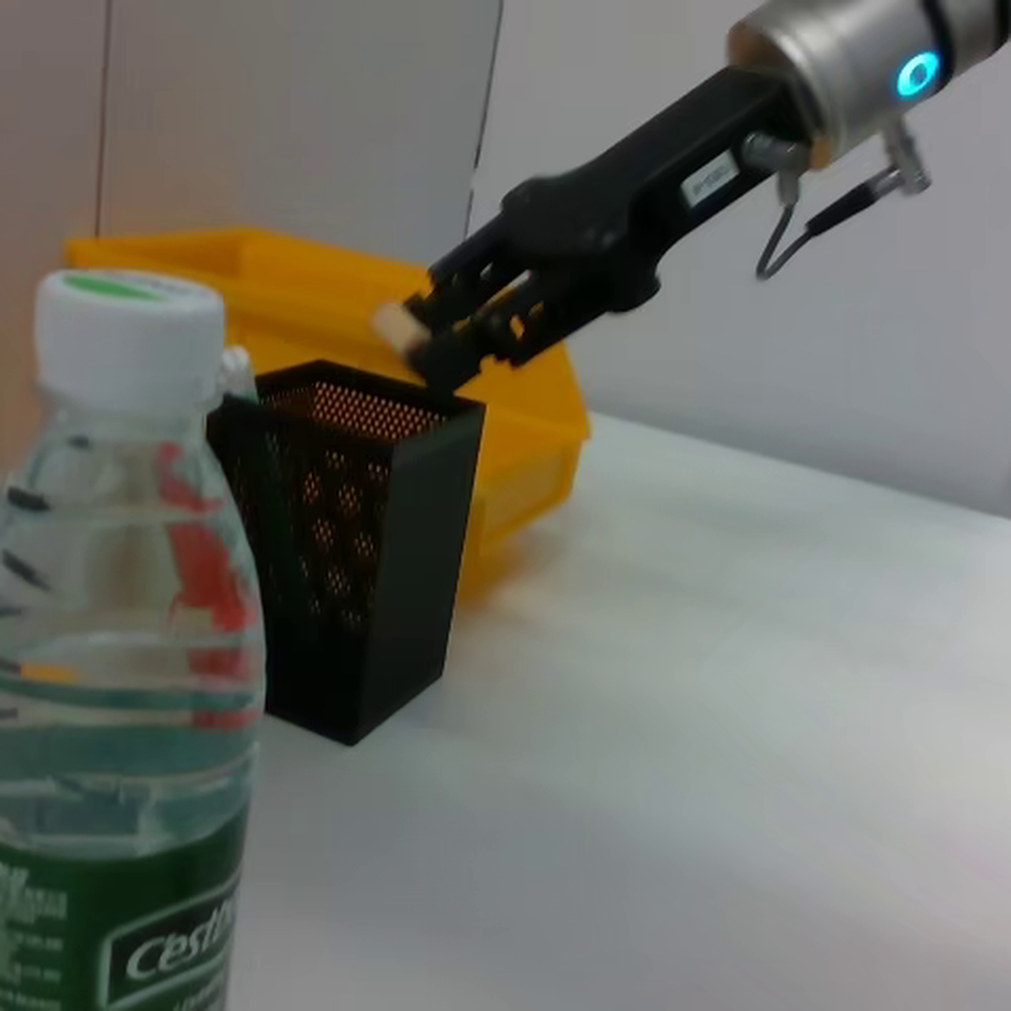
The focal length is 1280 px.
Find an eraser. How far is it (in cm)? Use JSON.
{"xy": [399, 327], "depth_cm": 46.5}
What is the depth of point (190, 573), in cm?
22.8
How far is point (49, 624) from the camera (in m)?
0.221
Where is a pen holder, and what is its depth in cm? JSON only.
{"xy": [352, 552], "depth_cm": 41.5}
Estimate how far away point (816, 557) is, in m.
0.689
